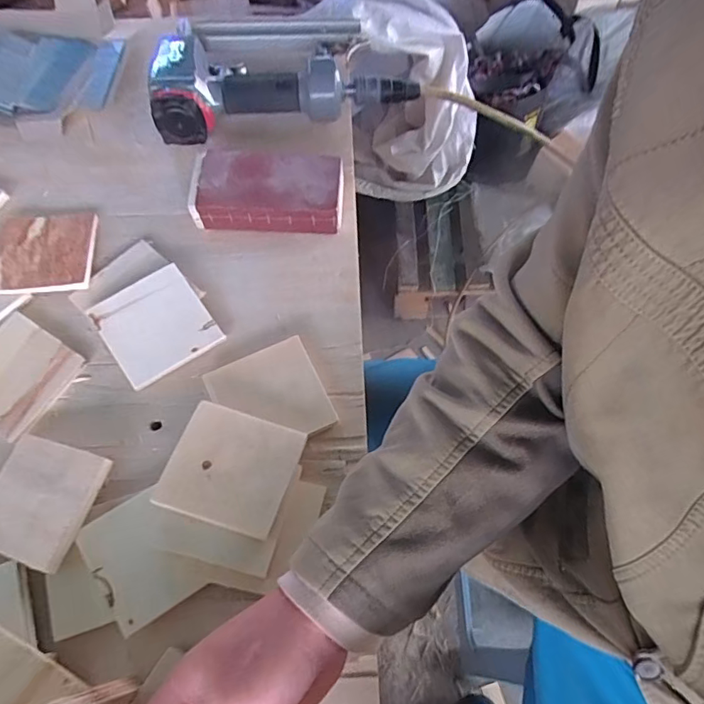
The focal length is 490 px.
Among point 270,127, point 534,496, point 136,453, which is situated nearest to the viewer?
point 534,496

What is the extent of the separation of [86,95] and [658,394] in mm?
646

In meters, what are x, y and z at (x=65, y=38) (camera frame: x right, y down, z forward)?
(-0.337, -0.359, 0.659)

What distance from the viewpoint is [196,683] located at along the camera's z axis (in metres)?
0.25

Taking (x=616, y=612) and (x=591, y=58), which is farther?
(x=591, y=58)

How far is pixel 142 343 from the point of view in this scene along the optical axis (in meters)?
0.46

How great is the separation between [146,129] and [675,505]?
0.61 meters

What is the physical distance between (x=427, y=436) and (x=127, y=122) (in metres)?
0.52

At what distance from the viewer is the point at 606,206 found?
208 millimetres

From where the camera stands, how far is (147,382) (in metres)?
0.45

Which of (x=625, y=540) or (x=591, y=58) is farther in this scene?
(x=591, y=58)

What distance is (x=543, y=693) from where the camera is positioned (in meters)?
0.41

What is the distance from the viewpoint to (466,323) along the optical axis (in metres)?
0.34

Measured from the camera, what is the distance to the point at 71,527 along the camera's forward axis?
36.6cm

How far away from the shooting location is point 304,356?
0.45 m

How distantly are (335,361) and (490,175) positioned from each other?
35.71 inches

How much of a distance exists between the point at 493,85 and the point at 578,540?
39.81 inches

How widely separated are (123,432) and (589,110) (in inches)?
46.37

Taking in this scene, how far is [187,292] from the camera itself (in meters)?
0.48

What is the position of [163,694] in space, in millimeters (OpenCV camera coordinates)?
(-113, 206, 267)

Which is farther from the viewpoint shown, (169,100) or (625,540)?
(169,100)

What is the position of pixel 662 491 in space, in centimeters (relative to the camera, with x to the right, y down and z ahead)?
(15.3, 7.0, 22.7)

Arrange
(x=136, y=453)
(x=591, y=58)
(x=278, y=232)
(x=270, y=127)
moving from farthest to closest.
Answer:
(x=591, y=58), (x=270, y=127), (x=278, y=232), (x=136, y=453)
